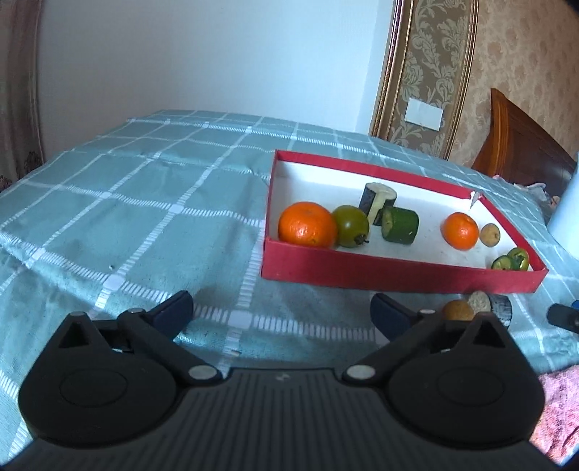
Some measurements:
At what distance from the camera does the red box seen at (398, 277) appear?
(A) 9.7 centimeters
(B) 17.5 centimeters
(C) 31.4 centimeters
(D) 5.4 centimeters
B

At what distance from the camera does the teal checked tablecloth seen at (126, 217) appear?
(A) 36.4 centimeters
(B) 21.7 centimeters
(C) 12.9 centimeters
B

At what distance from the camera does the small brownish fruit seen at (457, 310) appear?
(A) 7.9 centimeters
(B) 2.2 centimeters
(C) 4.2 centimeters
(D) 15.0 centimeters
D

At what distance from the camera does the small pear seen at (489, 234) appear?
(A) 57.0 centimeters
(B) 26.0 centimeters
B

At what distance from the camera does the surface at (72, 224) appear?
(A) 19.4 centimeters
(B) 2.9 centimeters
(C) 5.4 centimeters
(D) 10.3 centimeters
A

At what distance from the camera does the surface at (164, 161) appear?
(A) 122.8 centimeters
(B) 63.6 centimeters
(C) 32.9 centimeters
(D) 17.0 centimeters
C

